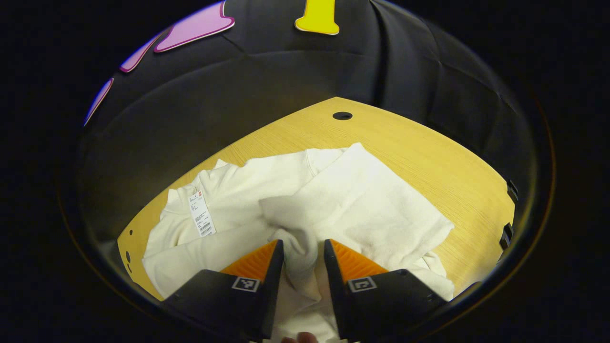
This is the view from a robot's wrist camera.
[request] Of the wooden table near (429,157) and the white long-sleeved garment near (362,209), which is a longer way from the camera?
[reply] It's the wooden table.
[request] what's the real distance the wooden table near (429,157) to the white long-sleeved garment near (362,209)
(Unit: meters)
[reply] The distance is about 0.201 m.
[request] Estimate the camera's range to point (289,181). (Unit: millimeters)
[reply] It's 237 mm away.
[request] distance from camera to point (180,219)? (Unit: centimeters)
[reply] Somewhere near 19.4 cm.
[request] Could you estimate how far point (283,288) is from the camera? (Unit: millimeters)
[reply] Its depth is about 107 mm.
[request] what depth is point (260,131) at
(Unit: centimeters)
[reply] Approximately 35.8 cm.
